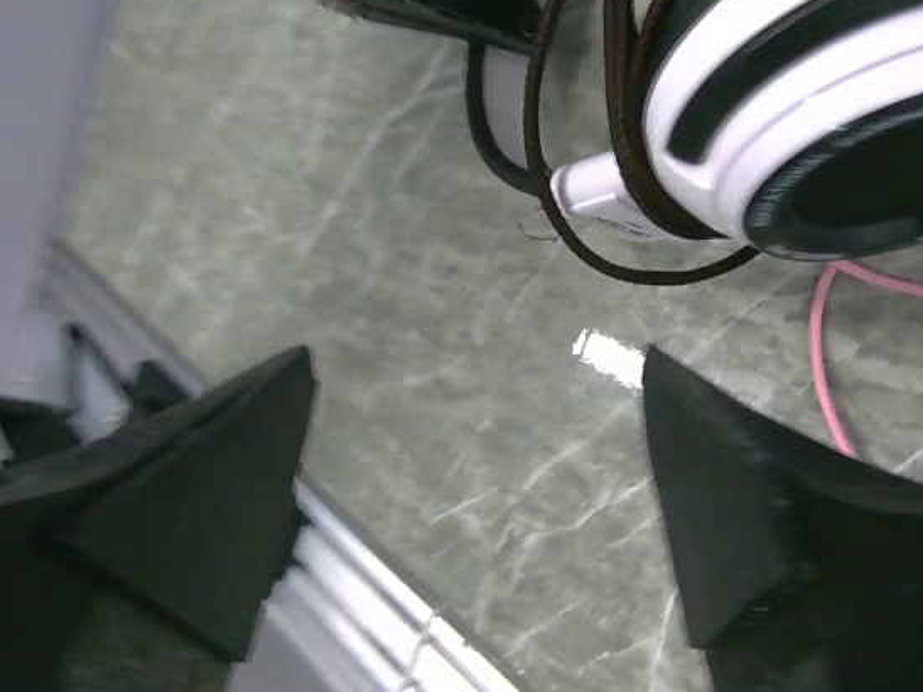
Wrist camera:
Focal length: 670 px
Euclidean distance to the black-and-white headset from fingertips (cm) ... 8.9
